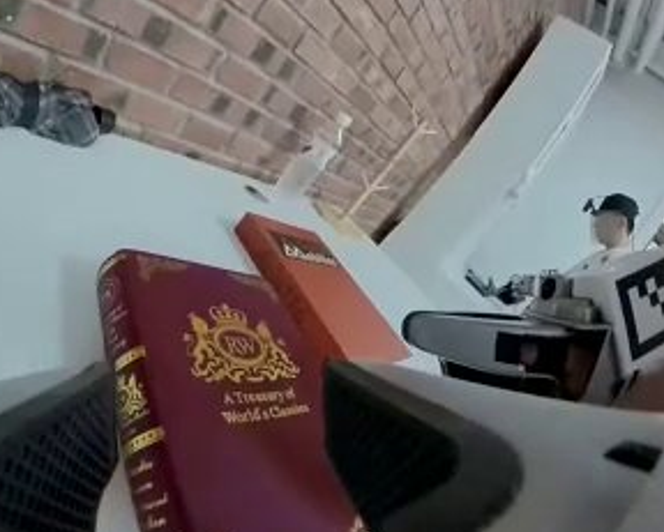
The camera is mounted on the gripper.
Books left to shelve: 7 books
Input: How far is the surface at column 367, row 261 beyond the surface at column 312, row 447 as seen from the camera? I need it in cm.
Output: 63.3 centimetres
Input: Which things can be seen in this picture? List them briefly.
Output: Books, gripper fingers, clear bottle, plaid cloth item, brick wall, person, robotic equipment
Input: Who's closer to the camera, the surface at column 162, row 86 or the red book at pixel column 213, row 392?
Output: the red book at pixel column 213, row 392
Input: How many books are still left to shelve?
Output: There are 7 books left to shelve.
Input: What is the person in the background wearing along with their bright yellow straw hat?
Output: The person's headwear is actually a dark cap, not a bright yellow straw hat.
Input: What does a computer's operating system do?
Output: It manages the computer's hardware and lets other programs run.
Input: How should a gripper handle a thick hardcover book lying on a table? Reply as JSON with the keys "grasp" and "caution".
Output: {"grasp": "close the jaws firmly across the closed covers near the spine", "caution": "keep the book shut and avoid scraping the cover"}
